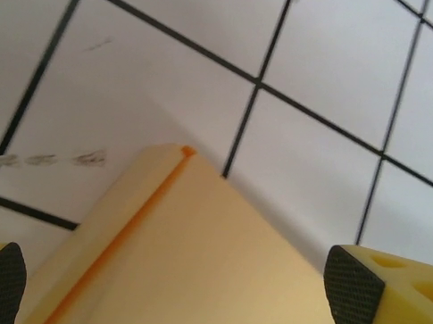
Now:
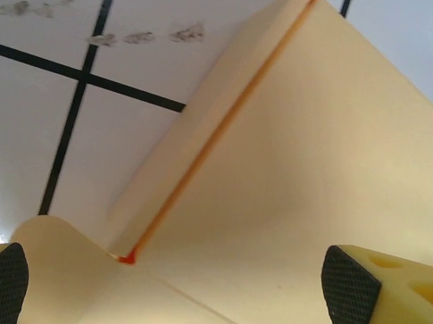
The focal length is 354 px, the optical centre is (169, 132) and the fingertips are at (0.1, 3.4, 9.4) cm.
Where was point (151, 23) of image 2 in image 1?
[55, 147]
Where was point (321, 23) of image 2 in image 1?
[198, 176]
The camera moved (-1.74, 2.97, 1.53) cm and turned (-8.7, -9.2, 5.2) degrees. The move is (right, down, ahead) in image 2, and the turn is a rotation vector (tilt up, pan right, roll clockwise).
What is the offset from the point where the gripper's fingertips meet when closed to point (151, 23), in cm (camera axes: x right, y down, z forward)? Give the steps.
In image 1: (55, 147)
Lens distortion: small
Without the rotation = (55, 147) rotated by (8.7, 9.2, -5.2) degrees = (114, 101)
Disparity in y = 101 − 23 = 78 px
Pixels from centre = 101 − 132 = -31 px
Depth = (focal length × move down − pixels from centre × move ahead) ÷ disparity = (354 × 2.97 − (-31) × 1.53) ÷ 78 = (1051.38 − (-47.43)) ÷ 78 = 1098.81 ÷ 78 = 14.1 cm
Right of the camera = (x − centre x) × depth ÷ focal length = (151 − 169) × 14.1 ÷ 354 = -0.7 cm
Down from the camera = (y − centre y) × depth ÷ focal length = (23 − 132) × 14.1 ÷ 354 = -4.3 cm
Offset = (right, down, depth) − fingertips = (-0.7, -4.3, 14.1) − (0.1, 3.4, 9.4) = (-0.8, -7.7, 4.7) cm
Between the fingers? no
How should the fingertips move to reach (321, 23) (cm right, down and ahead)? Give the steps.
In image 1: (198, 176)
Lens distortion: small
Without the rotation = (198, 176) rotated by (8.7, 9.2, -5.2) degrees = (258, 117)
Disparity in y = 117 − 23 = 94 px
Pixels from centre = 117 − 132 = -15 px
Depth = (focal length × move down − pixels from centre × move ahead) ÷ disparity = (354 × 2.97 − (-15) × 1.53) ÷ 94 = (1051.38 − (-22.95)) ÷ 94 = 1074.33 ÷ 94 = 11.4 cm
Right of the camera = (x − centre x) × depth ÷ focal length = (321 − 169) × 11.4 ÷ 354 = 4.9 cm
Down from the camera = (y − centre y) × depth ÷ focal length = (23 − 132) × 11.4 ÷ 354 = -3.5 cm
Offset = (right, down, depth) − fingertips = (4.9, -3.5, 11.4) − (0.1, 3.4, 9.4) = (4.8, -6.9, 2.0) cm
Between the fingers? no
